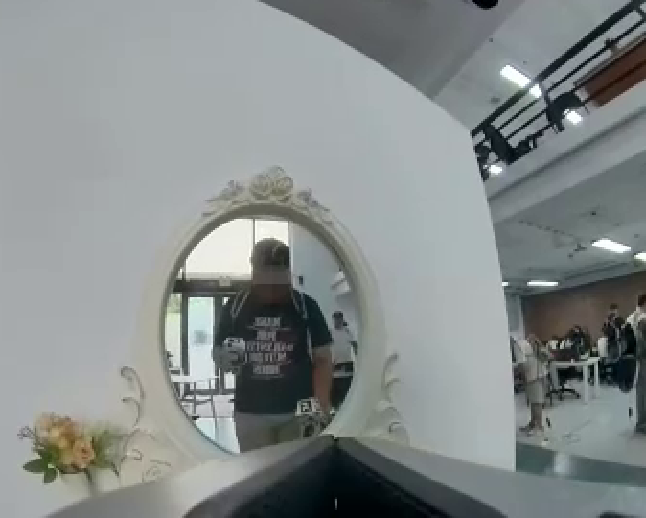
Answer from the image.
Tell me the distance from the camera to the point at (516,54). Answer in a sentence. It's roughly 379.4 centimetres from the lens.
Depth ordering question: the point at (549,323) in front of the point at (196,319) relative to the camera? No
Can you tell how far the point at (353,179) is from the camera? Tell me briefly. 79.6 centimetres or so.
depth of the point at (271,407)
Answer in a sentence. Its depth is about 58.1 centimetres.
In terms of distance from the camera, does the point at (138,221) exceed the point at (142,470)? Yes
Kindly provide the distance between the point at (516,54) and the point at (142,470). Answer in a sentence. I get 620.1 centimetres.
